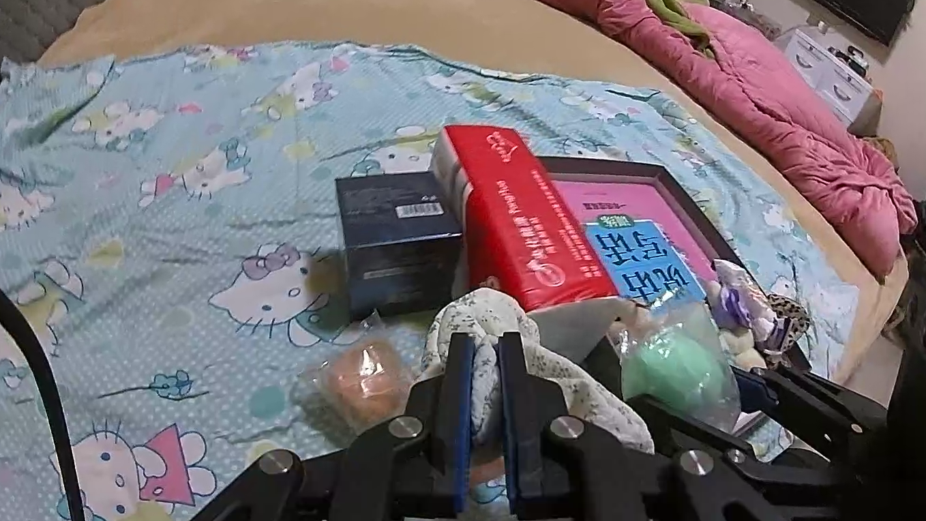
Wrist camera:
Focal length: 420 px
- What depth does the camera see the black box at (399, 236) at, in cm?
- That's 25.2 cm.
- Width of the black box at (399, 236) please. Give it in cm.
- Around 7.4 cm across.
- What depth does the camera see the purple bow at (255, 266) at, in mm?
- Close to 275 mm.
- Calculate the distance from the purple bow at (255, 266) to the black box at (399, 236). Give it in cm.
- Somewhere around 12.1 cm.
